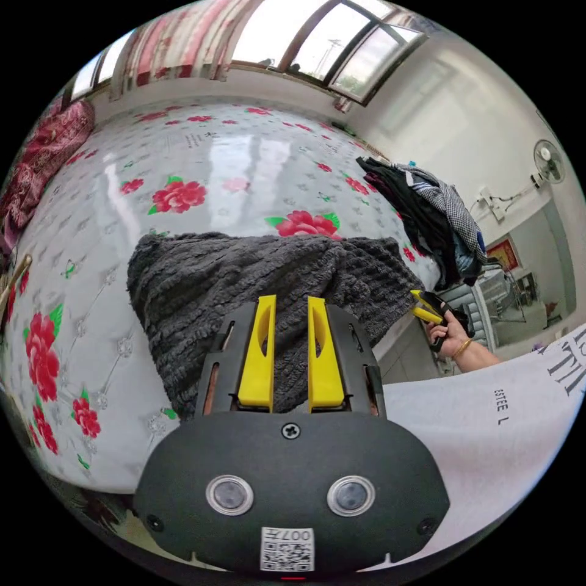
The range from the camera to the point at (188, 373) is 19 centimetres.
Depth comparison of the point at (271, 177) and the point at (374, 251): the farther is the point at (271, 177).
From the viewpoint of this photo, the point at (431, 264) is 75 centimetres away.
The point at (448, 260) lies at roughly 73 centimetres from the camera.
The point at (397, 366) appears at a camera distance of 142 centimetres.
